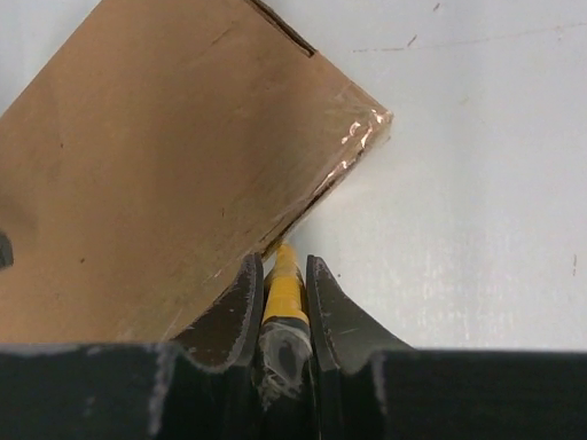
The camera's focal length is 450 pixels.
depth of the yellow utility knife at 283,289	114 millimeters
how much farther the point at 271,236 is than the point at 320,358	124 millimeters
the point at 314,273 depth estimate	124 millimeters
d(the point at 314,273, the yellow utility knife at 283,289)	13 millimeters
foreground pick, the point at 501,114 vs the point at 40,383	the point at 40,383
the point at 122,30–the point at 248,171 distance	90 millimeters
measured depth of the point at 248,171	197 millimeters
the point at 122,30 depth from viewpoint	206 millimeters
